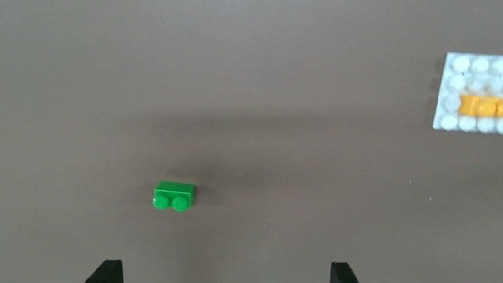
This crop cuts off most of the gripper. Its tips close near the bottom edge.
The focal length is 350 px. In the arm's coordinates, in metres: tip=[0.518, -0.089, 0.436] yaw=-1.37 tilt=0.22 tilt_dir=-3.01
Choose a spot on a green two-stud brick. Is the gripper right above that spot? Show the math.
Green two-stud brick: pixel (171, 194)
Going straight down, the gripper lands at: (247, 93)
Error right in the image ≈ -0.131 m
Error up in the image ≈ -0.161 m
Image right, in the arm's axes = (cos(yaw), sin(yaw)) = (cos(-1.37), sin(-1.37)) = (0.199, -0.980)
Image up, in the arm's axes = (-sin(yaw), cos(yaw)) = (0.980, 0.199)
Move = error right * image right + error up * image up = -0.131 * (0.199, -0.980) + (-0.161) * (0.980, 0.199) = (-0.184, 0.096) m
New position = tip + move = (0.518, -0.089) + (-0.184, 0.096) = (0.334, 0.007) m
Distance to move = sqrt((-0.184)^2 + 0.096^2) = 0.208 m
Lined up (within 0.02 m)? 0.208 >= 0.02, so no
